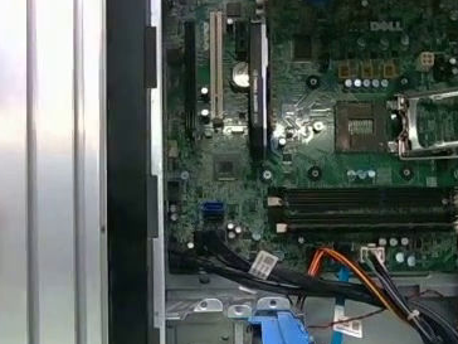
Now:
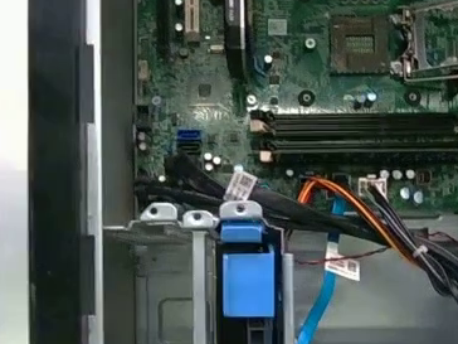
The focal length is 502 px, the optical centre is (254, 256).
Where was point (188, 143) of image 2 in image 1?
[212, 213]
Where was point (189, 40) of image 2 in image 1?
[213, 124]
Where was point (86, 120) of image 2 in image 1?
[151, 235]
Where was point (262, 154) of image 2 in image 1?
[278, 226]
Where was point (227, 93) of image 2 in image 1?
[246, 169]
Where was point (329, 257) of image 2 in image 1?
[336, 320]
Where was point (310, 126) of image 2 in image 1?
[318, 202]
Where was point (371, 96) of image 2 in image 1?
[371, 172]
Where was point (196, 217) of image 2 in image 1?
[238, 309]
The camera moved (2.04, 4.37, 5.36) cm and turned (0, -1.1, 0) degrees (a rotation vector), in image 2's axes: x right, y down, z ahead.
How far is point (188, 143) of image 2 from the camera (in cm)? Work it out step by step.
Same point in image 1: (212, 213)
Lens distortion: small
Without the rotation = (212, 213) rotated by (0, 1.1, 0) degrees = (222, 213)
Disparity in y = 213 - 143 = 70 px
Pixels from centre = 213 - 256 = -43 px
Depth = (focal length * move down - pixels from centre * move ahead) / disparity = (502 * 4.37 - (-43) * 5.36) / 70 = (2193.74 - (-230.48)) / 70 = 2424.22 / 70 = 34.6 cm
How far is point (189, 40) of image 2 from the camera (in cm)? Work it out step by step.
Same point in image 1: (213, 124)
Lens distortion: small
Without the rotation = (213, 124) rotated by (0, 1.1, 0) degrees = (223, 124)
Disparity in y = 124 - 40 = 84 px
Pixels from centre = 124 - 256 = -132 px
Depth = (focal length * move down - pixels from centre * move ahead) / disparity = (502 * 4.37 - (-132) * 5.36) / 84 = (2193.74 - (-707.52)) / 84 = 2901.26 / 84 = 34.5 cm
